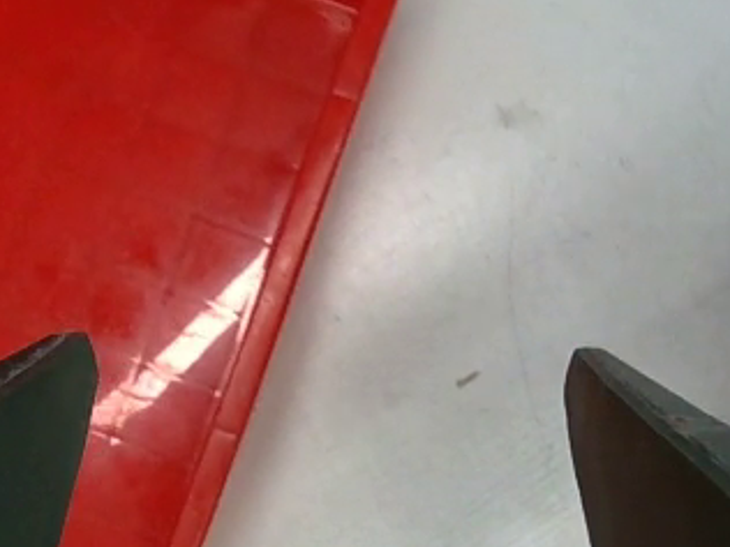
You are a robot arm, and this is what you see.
[request] How far does the spot at pixel (326, 522) lie from the point of view of this shot? No need to be exact. Say it as you would aloud.
[reply] four hundred forty-three millimetres
[request] How far does the camera sit from the spot at pixel (356, 227)? No need to be exact. Say it as you would aloud.
[reply] four hundred forty-four millimetres
[request] Tell me the distance from the viewpoint to the spot at pixel (396, 153). No need to be exact. Say it as you would aloud.
[reply] four hundred forty-three millimetres
[request] From this vantage point, how far off is the spot at pixel (276, 255)? No need to be exact. Say it as you would aloud.
[reply] three hundred seventy-six millimetres
[request] Let me check the distance from the spot at pixel (75, 543) to the spot at pixel (356, 227). No need to be exact. Say it as you would aloud.
[reply] two hundred seven millimetres
[request] What depth would a depth sensor at the camera report for the spot at pixel (377, 206)? No need to be exact. Say it as you would aloud.
[reply] four hundred forty-three millimetres
[request] Determine whether the spot at pixel (467, 111) is located at a distance greater than 300 millimetres from the camera.
[reply] yes
[request] At what distance from the camera does the spot at pixel (75, 543) appear? No need to be exact. Say it as you would aloud.
[reply] four hundred forty-two millimetres
